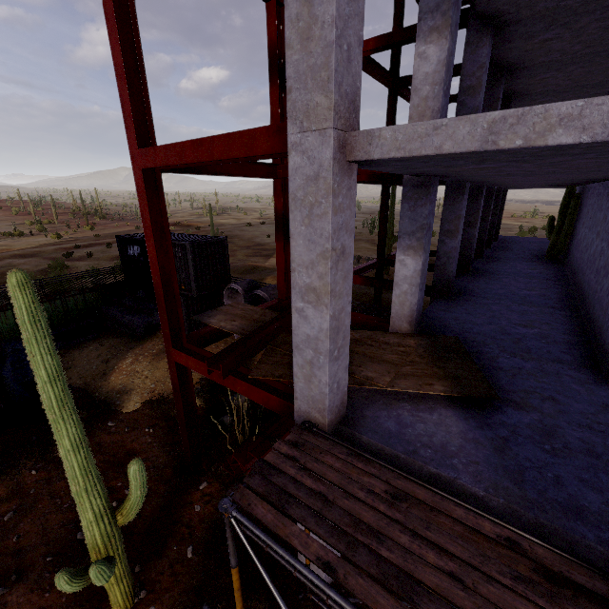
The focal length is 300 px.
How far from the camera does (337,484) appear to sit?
11.3 ft

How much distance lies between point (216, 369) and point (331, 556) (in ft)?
11.7

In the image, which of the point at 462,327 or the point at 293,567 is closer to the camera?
the point at 293,567

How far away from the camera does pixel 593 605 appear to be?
2.44m

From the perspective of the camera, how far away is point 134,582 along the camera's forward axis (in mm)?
5941

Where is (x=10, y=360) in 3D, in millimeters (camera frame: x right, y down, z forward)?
(-10808, 2049, 11211)

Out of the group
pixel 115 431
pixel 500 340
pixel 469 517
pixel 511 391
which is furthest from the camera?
pixel 115 431

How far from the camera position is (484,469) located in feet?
12.9

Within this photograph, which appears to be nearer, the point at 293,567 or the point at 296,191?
the point at 293,567

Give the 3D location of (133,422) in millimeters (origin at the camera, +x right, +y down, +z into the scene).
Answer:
(-5833, 4013, 10398)

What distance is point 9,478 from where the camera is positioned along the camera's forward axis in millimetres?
8062

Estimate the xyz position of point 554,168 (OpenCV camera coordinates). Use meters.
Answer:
(3.94, -2.14, 4.80)

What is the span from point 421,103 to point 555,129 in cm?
450

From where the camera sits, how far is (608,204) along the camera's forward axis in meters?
8.81

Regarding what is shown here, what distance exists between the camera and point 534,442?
435cm

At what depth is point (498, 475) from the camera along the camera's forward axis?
3838 mm

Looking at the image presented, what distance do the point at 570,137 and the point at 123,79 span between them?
638 cm

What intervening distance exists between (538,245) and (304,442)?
23.7 meters

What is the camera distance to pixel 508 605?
2.41 m

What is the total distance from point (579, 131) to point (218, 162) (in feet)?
14.6

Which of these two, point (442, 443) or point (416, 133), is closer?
point (416, 133)

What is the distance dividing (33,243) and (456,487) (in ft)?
270

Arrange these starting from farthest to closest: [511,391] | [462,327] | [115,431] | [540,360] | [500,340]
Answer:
[115,431]
[462,327]
[500,340]
[540,360]
[511,391]
